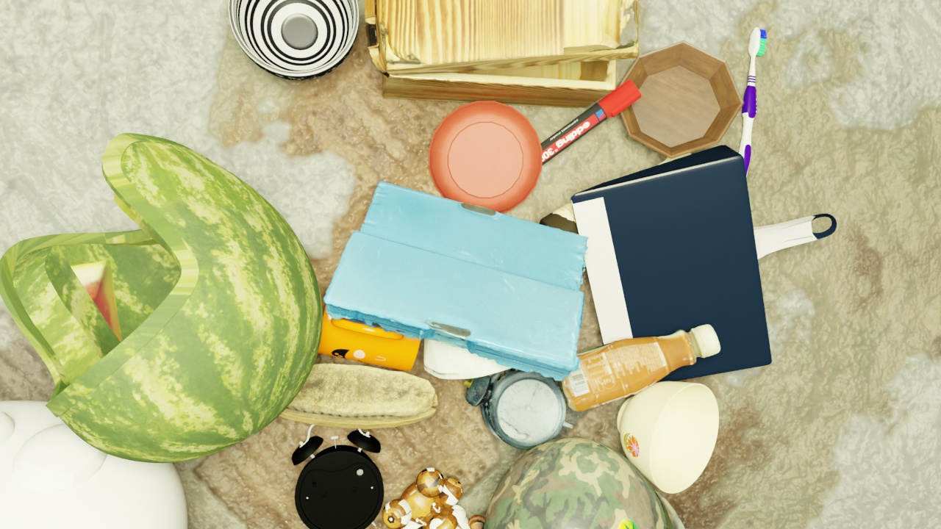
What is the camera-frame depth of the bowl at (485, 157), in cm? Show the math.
Opposite edges: (428, 157), (541, 157)
Actual size across the view ≈ 11.8 cm
Apparent size = 541 - 428 = 113 px
Focal length ≈ 670 px
Depth = focal length * actual size / apparent size = 670 * 11.8 / 113 = 70.0 cm
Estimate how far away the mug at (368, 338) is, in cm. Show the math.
Opposite edges: (321, 331), (415, 361)
Actual size across the view ≈ 9.6 cm
Apparent size = sqrt((415 - 321)^2 + (361 - 331)^2) = 99 px
Depth = focal length * actual size / apparent size = 670 * 9.6 / 99 = 65.0 cm
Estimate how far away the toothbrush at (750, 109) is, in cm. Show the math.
Opposite edges: (763, 28), (744, 167)
Actual size across the view ≈ 16.2 cm
Apparent size = sqrt((763 - 744)^2 + (167 - 28)^2) = 140 px
Depth = focal length * actual size / apparent size = 670 * 16.2 / 140 = 77.5 cm
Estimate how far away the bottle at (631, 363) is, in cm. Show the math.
Opposite edges: (561, 388), (718, 337)
Actual size across the view ≈ 17.4 cm
Apparent size = sqrt((718 - 561)^2 + (388 - 337)^2) = 165 px
Depth = focal length * actual size / apparent size = 670 * 17.4 / 165 = 70.7 cm
